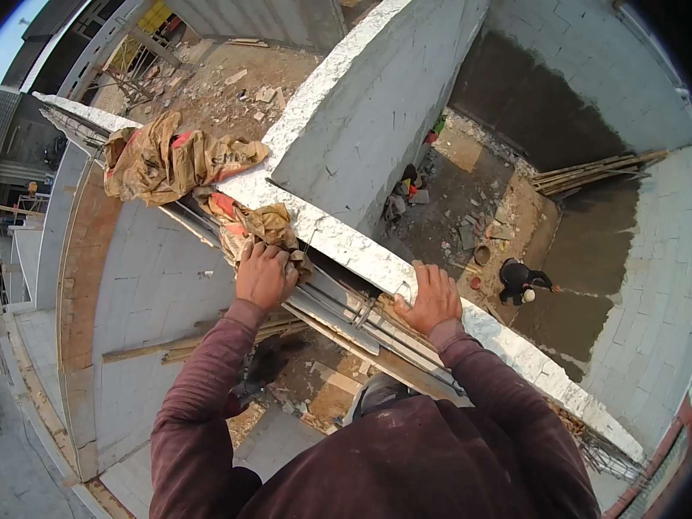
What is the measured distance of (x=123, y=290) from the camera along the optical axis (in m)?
1.158

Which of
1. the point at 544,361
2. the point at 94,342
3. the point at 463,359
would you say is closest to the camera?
the point at 463,359

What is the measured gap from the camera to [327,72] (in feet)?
1.702

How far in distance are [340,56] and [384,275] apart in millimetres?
536

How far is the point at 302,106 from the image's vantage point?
522 mm

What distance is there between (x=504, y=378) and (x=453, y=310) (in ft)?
0.555

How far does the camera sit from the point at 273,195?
0.526 meters

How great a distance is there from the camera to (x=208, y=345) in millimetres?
347

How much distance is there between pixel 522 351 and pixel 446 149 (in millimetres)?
4992

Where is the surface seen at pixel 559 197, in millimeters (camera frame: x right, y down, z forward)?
(4499, -1377, 4130)

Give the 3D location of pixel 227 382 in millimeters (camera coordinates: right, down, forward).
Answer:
(-173, 179, 334)

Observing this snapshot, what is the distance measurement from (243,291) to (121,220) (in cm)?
109.1

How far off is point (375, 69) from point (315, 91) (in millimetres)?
247

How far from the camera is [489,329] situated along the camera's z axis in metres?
0.477

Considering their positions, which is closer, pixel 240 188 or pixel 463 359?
pixel 463 359

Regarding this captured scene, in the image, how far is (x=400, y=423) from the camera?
290 mm

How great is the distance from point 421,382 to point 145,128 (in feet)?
3.348

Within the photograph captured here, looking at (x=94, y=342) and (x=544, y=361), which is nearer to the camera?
(x=544, y=361)

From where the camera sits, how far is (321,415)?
4.595m

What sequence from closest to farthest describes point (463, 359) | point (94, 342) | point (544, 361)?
point (463, 359), point (544, 361), point (94, 342)

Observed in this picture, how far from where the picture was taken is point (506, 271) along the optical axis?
397.6cm

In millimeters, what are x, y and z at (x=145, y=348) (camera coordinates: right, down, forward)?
(-1573, 683, 1576)
